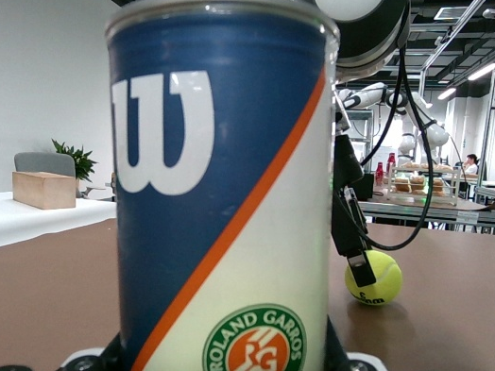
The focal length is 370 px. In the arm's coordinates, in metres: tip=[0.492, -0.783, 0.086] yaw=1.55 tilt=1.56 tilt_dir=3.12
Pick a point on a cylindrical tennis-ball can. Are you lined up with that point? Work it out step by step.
Cylindrical tennis-ball can: at (221, 74)
Going straight down, the gripper lands: below the image
Gap right in the image ≈ -0.003 m
Gap up in the image ≈ -0.071 m (as if seen from straight overhead; perspective puts the point's pixel above the landing spot)
Image right, in the arm's axes = (cos(yaw), sin(yaw)) = (cos(1.55), sin(1.55)) = (0.021, 1.000)
Image up, in the arm's axes = (-sin(yaw), cos(yaw)) = (-1.000, 0.021)
Move = gap right × image right + gap up × image up = -0.003 × (0.021, 1.000) + (-0.071) × (-1.000, 0.021) = (0.071, -0.004) m
Goal = tip + move = (0.492, -0.783) + (0.071, -0.004) = (0.563, -0.787) m
Length of the move = √(0.071² + (-0.004)²) = 0.071 m
Lined up (within 0.02 m)? 0.071 ≥ 0.02, so no
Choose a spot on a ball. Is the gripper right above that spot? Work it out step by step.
Ball: at (377, 294)
Going straight down, the gripper lands: below the image
Gap right in the image ≈ 0.157 m
Gap up in the image ≈ 0.256 m
Image right, in the arm's axes = (cos(yaw), sin(yaw)) = (cos(1.55), sin(1.55)) = (0.021, 1.000)
Image up, in the arm's axes = (-sin(yaw), cos(yaw)) = (-1.000, 0.021)
Move = gap right × image right + gap up × image up = 0.157 × (0.021, 1.000) + 0.256 × (-1.000, 0.021) = (-0.253, 0.162) m
Goal = tip + move = (0.492, -0.783) + (-0.253, 0.162) = (0.239, -0.621) m
Length of the move = √((-0.253)² + 0.162²) = 0.300 m
Lined up (within 0.02 m)? 0.300 ≥ 0.02, so no
